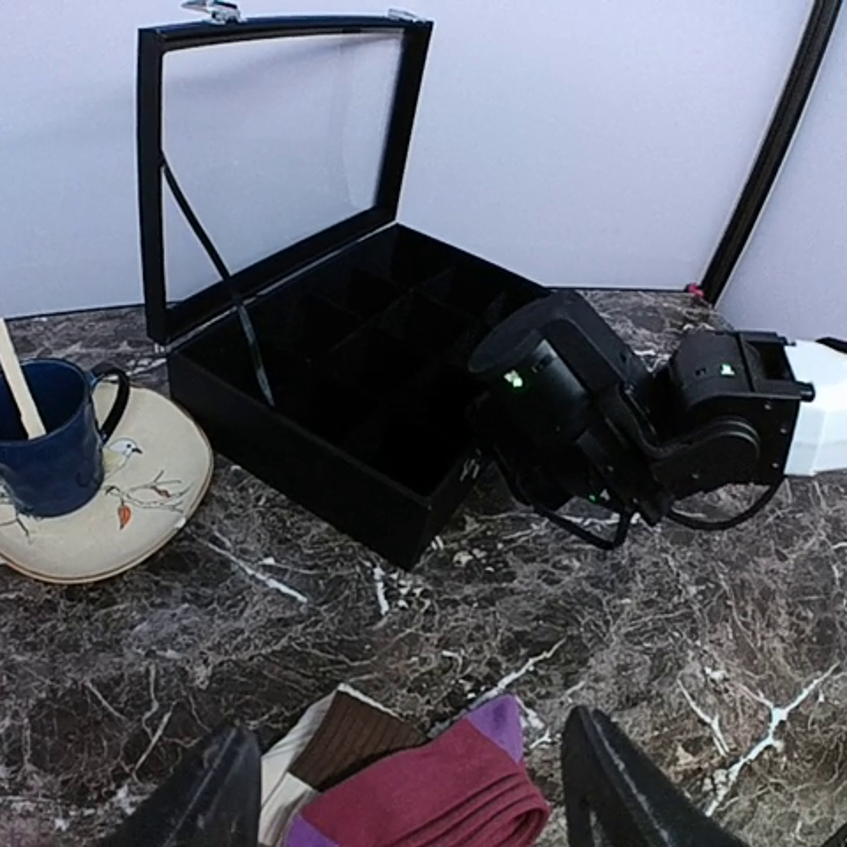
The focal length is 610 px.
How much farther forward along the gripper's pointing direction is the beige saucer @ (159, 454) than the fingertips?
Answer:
34.7 centimetres
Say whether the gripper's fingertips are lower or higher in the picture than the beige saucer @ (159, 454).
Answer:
lower
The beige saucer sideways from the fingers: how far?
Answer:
19.2 centimetres left
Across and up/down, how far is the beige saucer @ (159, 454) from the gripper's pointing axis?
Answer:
19.2 centimetres left, 12.2 centimetres down
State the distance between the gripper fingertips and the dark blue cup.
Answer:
36.0 centimetres
